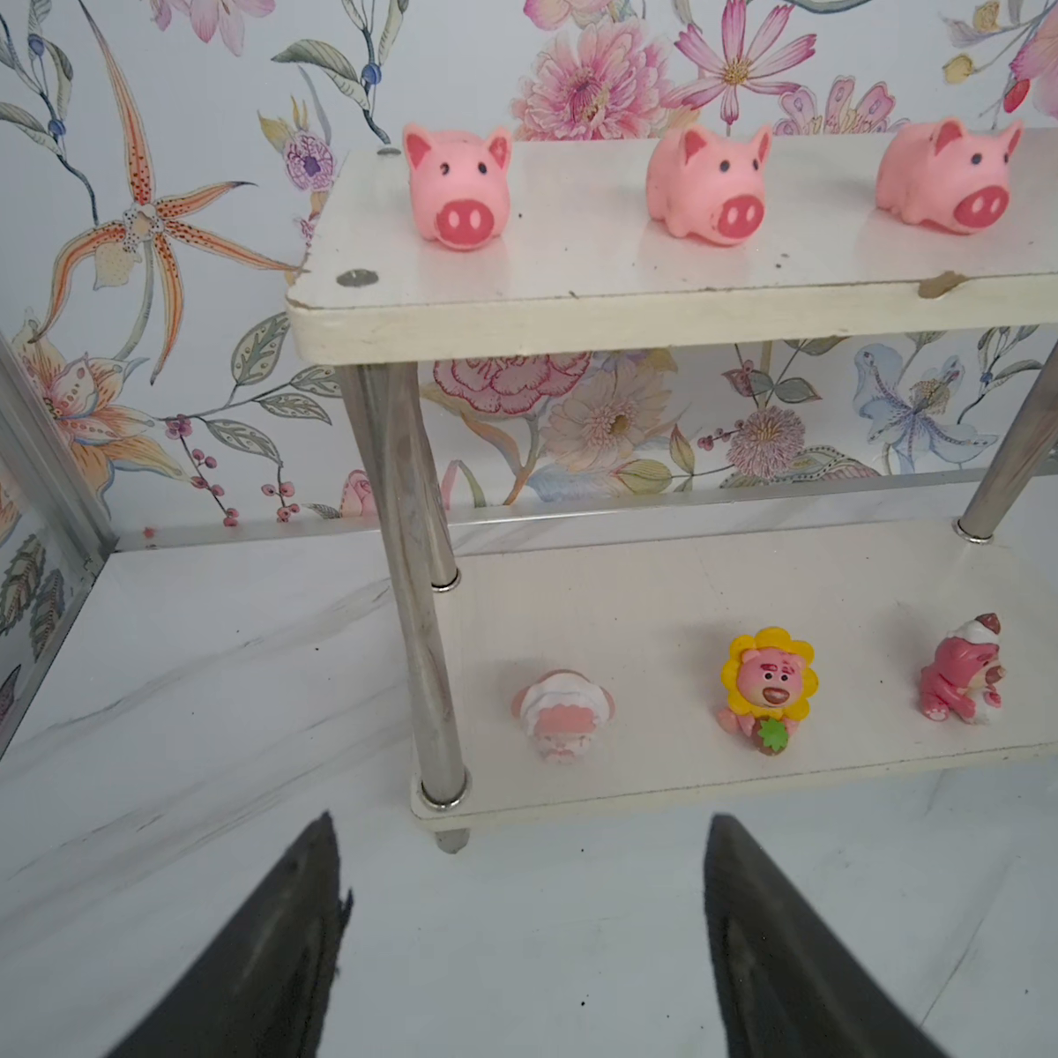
Input: Using a depth slice that isolates whichever of the pink pig at pixel (458, 167) and the whitish round-headed figurine at pixel (564, 707) is nearer, would the slice exclude the whitish round-headed figurine at pixel (564, 707)?
Output: yes
Input: Would an on-camera flash light the whitish round-headed figurine at pixel (564, 707) more strongly than the pink pig at pixel (458, 167)?
Output: no
